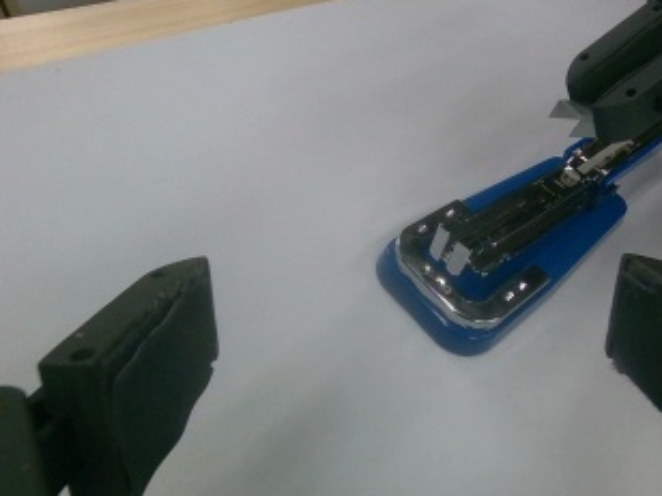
How far would I have to move to get from the surface at x=282, y=151 to the surface at x=317, y=293 in a straight line? No need to be exact. Don't use digits. Three inches.
How far would I have to move to get from the surface at x=205, y=340 to the surface at x=69, y=383 in a straight line? No need to be exact. Don't use digits. One inch.
How far would I have to move to get from the surface at x=213, y=254 to the surface at x=334, y=451 in a straight line? No need to be exact. Don't use digits. Four inches.
Which object has the greater depth, the surface at x=205, y=340 or the surface at x=317, y=293? The surface at x=317, y=293.
From this vantage point, how far off is the surface at x=334, y=451? No need to be exact. Don't use digits. Six inches.
What's the camera's distance to the surface at x=282, y=151? No need to be exact. Don't use digits. Nine inches.
